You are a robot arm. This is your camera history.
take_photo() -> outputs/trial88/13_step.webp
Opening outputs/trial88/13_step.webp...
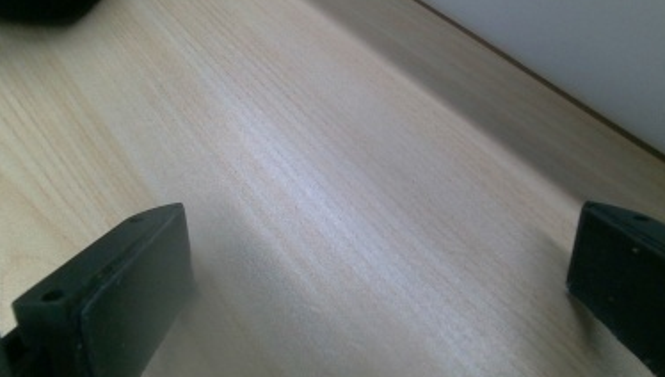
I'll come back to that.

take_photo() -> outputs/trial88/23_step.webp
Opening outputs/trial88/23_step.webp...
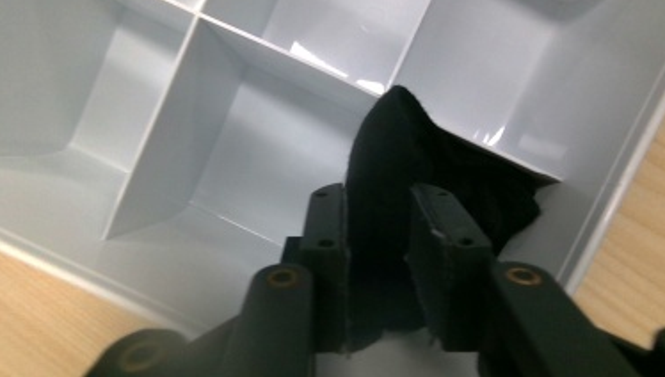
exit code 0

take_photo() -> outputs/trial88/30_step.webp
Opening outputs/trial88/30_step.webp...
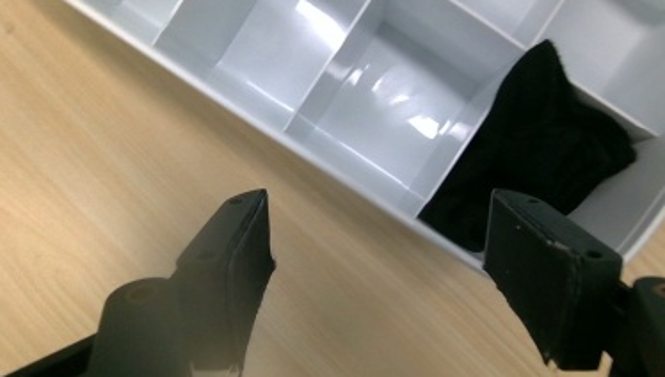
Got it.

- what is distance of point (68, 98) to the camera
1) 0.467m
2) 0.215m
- 2)
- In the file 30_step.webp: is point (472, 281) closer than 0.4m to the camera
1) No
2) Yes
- 2)
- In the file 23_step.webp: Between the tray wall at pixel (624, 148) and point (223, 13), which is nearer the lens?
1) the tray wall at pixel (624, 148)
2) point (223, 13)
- 1)
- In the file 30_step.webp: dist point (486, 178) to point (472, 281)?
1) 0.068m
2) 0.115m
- 1)
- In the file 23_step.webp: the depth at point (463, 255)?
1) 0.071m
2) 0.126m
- 1)
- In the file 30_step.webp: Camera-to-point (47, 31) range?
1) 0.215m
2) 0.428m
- 1)
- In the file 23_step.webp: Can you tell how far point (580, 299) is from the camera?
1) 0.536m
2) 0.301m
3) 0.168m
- 3)
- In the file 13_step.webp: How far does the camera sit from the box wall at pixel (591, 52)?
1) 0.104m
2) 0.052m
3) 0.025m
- 1)
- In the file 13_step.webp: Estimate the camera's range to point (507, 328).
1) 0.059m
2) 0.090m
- 2)
